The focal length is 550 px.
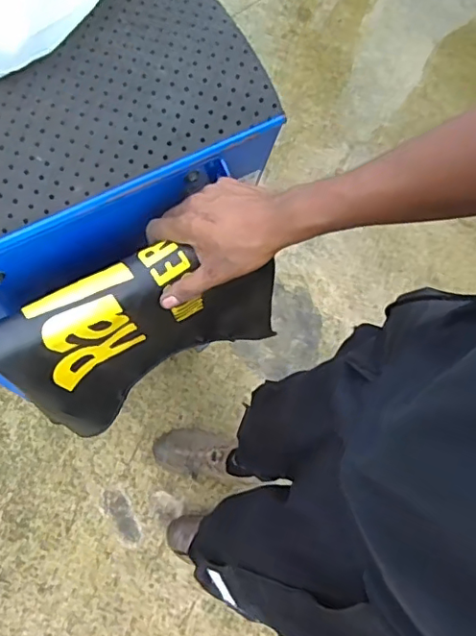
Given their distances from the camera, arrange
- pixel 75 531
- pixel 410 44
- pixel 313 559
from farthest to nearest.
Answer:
1. pixel 410 44
2. pixel 75 531
3. pixel 313 559

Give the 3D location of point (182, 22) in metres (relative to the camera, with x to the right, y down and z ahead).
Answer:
(-0.064, -0.321, 0.581)

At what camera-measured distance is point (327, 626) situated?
1.712ft

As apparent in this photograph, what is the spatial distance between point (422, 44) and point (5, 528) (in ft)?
6.497

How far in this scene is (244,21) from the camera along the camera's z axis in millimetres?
1818

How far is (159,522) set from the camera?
136.8 centimetres

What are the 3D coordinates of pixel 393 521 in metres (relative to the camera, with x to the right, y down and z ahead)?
(0.095, 0.129, 0.378)

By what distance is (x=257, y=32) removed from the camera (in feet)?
5.918

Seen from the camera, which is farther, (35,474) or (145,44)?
(35,474)

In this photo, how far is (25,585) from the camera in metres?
1.298

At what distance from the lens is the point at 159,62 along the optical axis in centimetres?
56.5

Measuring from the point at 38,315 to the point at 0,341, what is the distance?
0.043 metres

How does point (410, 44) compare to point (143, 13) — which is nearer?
point (143, 13)

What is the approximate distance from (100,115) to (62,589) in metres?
1.189

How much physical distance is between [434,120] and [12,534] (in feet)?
5.737

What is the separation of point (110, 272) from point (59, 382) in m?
0.163

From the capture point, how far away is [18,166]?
1.682ft

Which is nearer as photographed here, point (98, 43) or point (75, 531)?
point (98, 43)

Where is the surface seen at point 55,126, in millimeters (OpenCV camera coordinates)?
(-188, -194, 529)

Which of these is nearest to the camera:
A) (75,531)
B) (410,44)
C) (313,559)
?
(313,559)

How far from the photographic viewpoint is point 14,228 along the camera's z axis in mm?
503

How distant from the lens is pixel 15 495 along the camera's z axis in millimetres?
1337

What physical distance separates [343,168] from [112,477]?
112.8 cm
